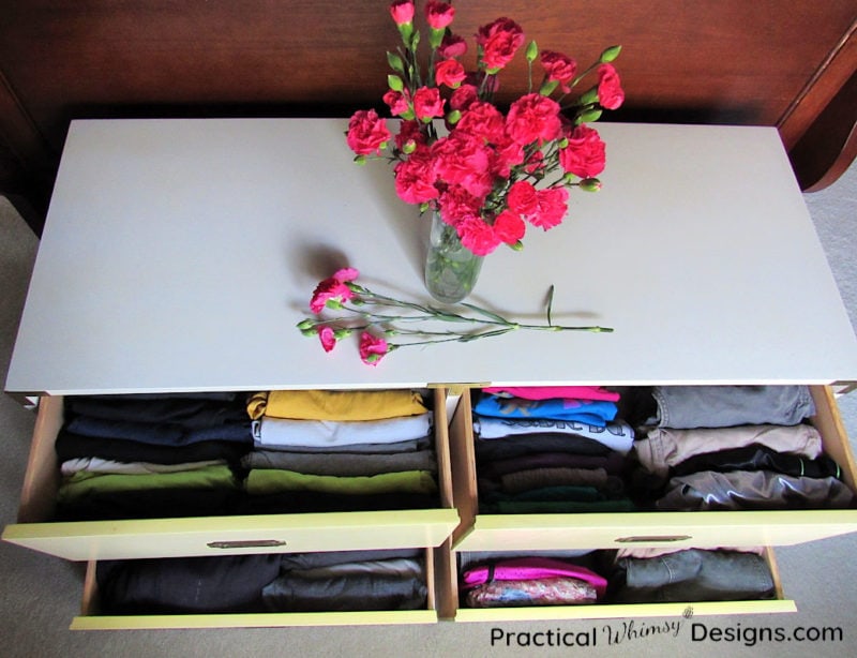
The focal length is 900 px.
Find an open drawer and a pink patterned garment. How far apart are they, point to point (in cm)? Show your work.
Open drawer: pixel (266, 618), depth: about 153.0 cm
Pink patterned garment: pixel (532, 572), depth: about 160.3 cm
Offset in the image plane: about 46.6 cm
Depth offset = 160.3 - 153.0 = 7.3 cm
Straight-line distance = sqrt(offset in the image plane^2 + depth offset^2) = sqrt(46.6^2 + 7.3^2) = 47.2 cm
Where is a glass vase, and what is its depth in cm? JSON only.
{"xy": [449, 264], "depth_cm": 134.8}
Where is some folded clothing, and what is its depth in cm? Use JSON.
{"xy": [145, 451], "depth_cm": 148.5}
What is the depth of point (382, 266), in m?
1.456
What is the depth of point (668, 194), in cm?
155.4
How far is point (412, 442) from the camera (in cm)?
152.8
